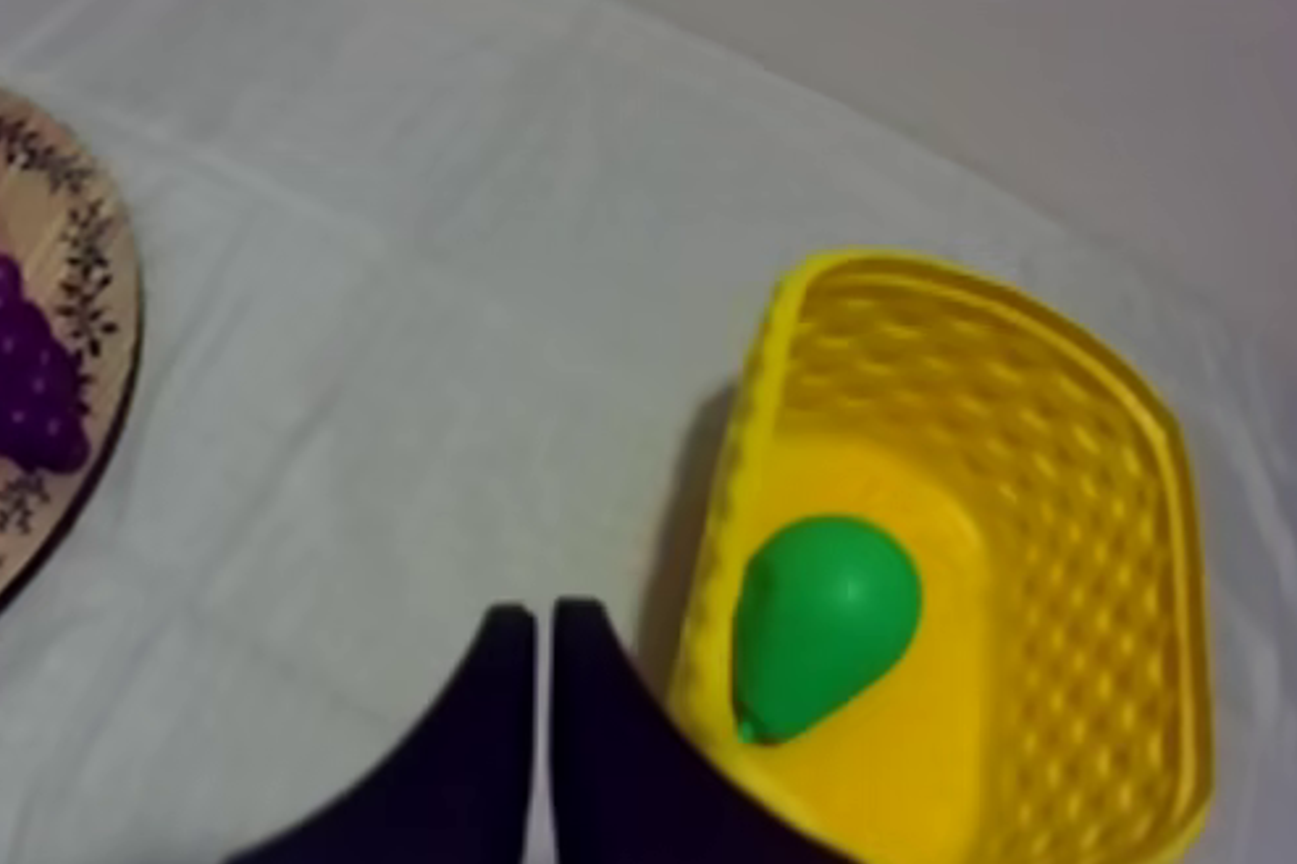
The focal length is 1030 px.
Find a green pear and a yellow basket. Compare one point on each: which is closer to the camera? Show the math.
Green pear: pixel (825, 618), depth ≈ 32.0 cm
Yellow basket: pixel (1064, 508), depth ≈ 37.4 cm
Depths: 32.0 < 37.4
Closer: green pear
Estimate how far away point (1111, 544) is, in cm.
34.8
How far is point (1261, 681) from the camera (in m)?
0.406
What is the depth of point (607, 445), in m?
0.385
